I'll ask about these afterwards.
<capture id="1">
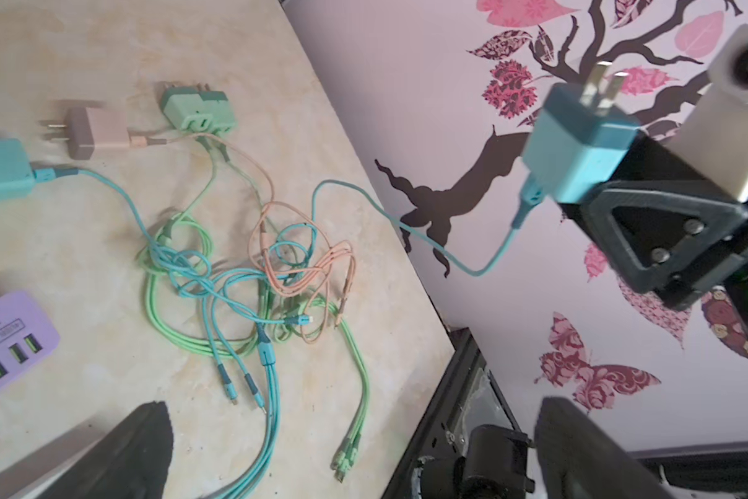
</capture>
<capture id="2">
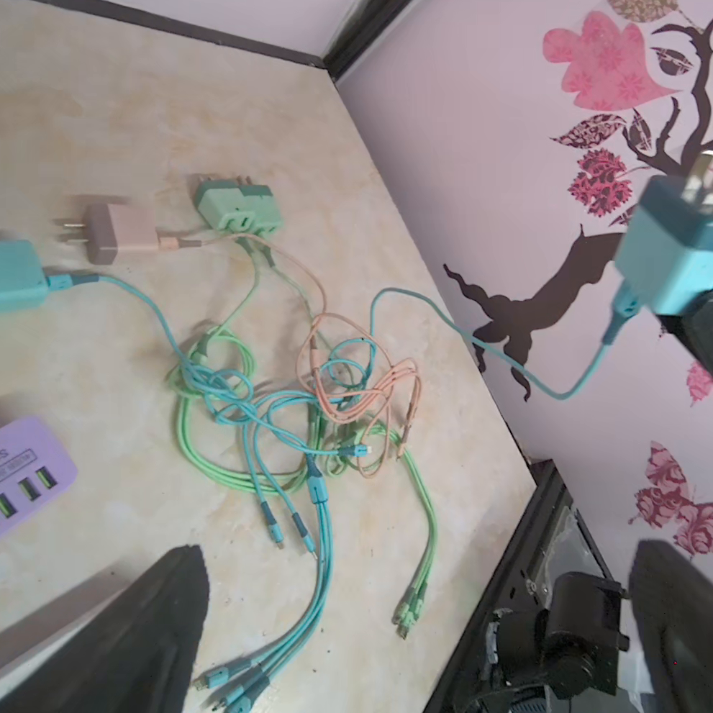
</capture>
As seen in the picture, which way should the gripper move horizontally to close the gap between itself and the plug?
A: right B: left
B
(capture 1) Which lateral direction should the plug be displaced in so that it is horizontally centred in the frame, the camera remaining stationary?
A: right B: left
A
